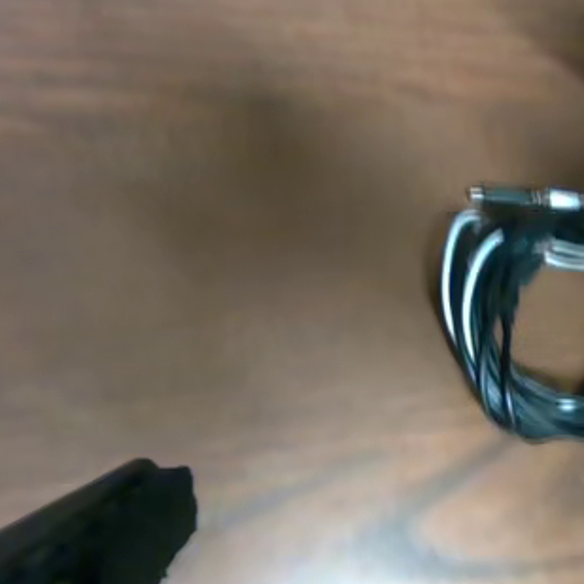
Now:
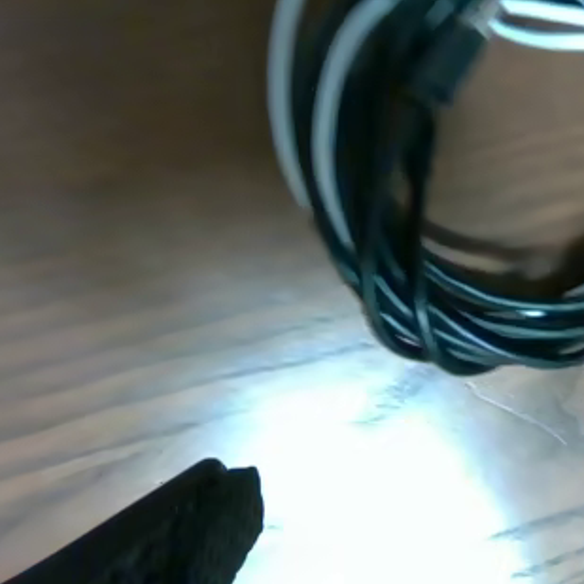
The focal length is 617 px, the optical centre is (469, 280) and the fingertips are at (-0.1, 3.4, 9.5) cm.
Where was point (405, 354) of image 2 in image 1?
[497, 422]
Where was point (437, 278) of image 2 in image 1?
[517, 381]
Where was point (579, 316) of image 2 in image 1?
out of view
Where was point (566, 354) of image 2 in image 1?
out of view
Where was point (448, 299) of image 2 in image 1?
[524, 391]
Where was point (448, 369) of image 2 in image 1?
[519, 434]
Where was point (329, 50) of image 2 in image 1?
[471, 262]
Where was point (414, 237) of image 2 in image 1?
[506, 360]
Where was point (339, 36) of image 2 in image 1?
[475, 254]
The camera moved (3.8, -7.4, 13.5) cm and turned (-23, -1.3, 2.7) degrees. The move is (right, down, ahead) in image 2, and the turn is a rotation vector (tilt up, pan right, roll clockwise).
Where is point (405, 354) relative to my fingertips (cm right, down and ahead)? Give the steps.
In image 1: (497, 422)
Lens distortion: small
Corrected for the turn = (497, 422) rotated by (23, 1.3, -2.7) degrees = (512, 169)
Disparity in y = 169 - 354 = -185 px
Pixels from centre = 169 - 280 = -111 px
Depth = (focal length * move down - pixels from centre * move ahead) / disparity = (617 * (-7.4) - (-111) * 13.5) / (-185) = (-4565.8 - (-1498.5)) / (-185) = -3067.3 / (-185) = 16.6 cm
Right of the camera = (x - centre x) * depth / focal length = (405 - 469) * 16.6 / 617 = -1.7 cm
Down from the camera = (y - centre y) * depth / focal length = (354 - 280) * 16.6 / 617 = 2.0 cm
Offset = (right, down, depth) - fingertips = (-1.7, 2.0, 16.6) - (-0.1, 3.4, 9.5) = (-1.6, -1.4, 7.1) cm
Is that point where the fingertips would close? no
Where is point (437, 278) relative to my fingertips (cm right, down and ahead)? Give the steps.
In image 1: (517, 381)
Lens distortion: small
Corrected for the turn = (517, 381) rotated by (23, 1.3, -2.7) degrees = (531, 127)
Disparity in y = 127 - 278 = -151 px
Pixels from centre = 127 - 280 = -153 px
Depth = (focal length * move down - pixels from centre * move ahead) / disparity = (617 * (-7.4) - (-153) * 13.5) / (-151) = (-4565.8 - (-2065.5)) / (-151) = -2500.3 / (-151) = 16.6 cm
Right of the camera = (x - centre x) * depth / focal length = (437 - 469) * 16.6 / 617 = -0.9 cm
Down from the camera = (y - centre y) * depth / focal length = (278 - 280) * 16.6 / 617 = -0.1 cm
Offset = (right, down, depth) - fingertips = (-0.9, -0.1, 16.6) - (-0.1, 3.4, 9.5) = (-0.8, -3.5, 7.1) cm
Is that point where the fingertips would close? no
